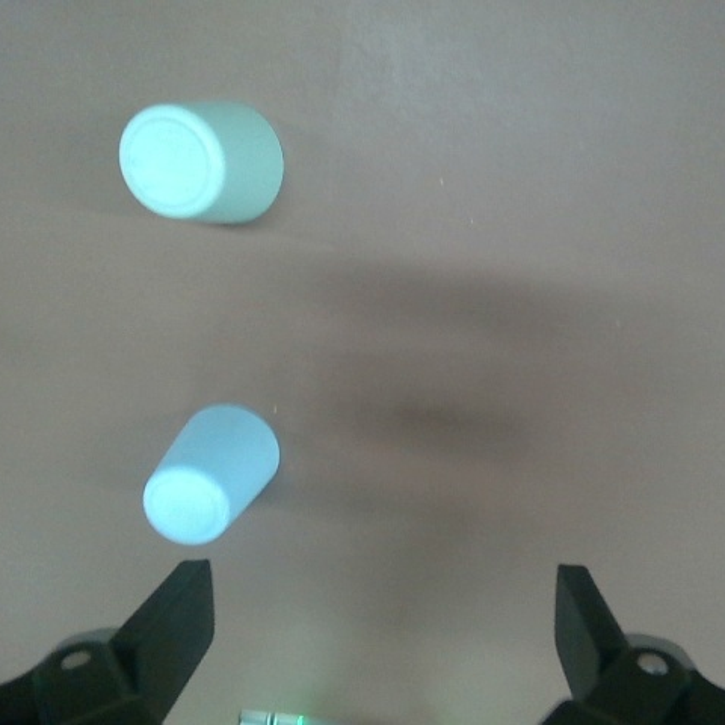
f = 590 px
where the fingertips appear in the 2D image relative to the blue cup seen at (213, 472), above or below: Below.
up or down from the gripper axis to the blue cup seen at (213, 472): Down.
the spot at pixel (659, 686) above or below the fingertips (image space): Below.
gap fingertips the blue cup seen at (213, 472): 24.6 cm.
